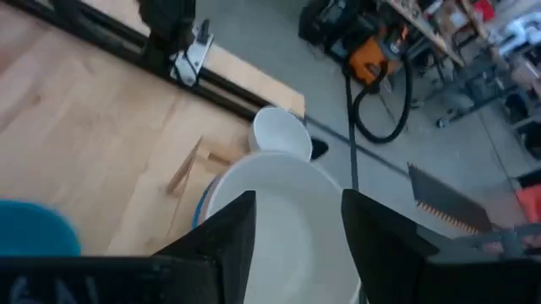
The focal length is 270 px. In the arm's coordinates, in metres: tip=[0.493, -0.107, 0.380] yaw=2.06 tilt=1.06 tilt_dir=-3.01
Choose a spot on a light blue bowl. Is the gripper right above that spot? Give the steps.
Light blue bowl: at (36, 231)
Spot straight below the gripper: (132, 297)
Error right in the image: about -0.131 m
Error up in the image: about 0.060 m
Image right, in the arm's axes = (cos(yaw), sin(yaw)) = (cos(2.06), sin(2.06)) = (-0.470, 0.883)
Image up, in the arm's axes = (-sin(yaw), cos(yaw)) = (-0.883, -0.470)
Move = error right * image right + error up * image up = -0.131 * (-0.470, 0.883) + 0.060 * (-0.883, -0.470) = (0.009, -0.144) m
Target = tip + move = (0.493, -0.107) + (0.009, -0.144) = (0.502, -0.251) m
Length of the move = sqrt(0.009^2 + (-0.144)^2) = 0.144 m
Lined up (within 0.02 m)? 0.144 >= 0.02, so no
